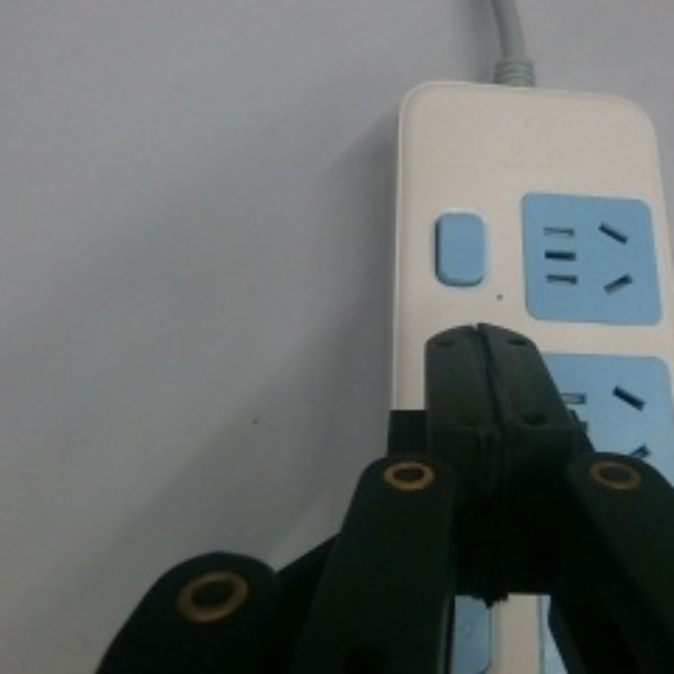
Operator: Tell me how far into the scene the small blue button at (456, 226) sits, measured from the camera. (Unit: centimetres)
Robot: 15.1 centimetres.
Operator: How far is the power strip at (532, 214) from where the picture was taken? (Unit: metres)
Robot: 0.156 metres.
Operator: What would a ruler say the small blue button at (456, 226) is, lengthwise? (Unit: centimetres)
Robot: 1.8 centimetres.
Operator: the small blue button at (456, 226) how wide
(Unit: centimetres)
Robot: 1.2 centimetres.
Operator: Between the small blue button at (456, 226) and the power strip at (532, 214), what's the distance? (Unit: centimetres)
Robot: 2.1 centimetres.
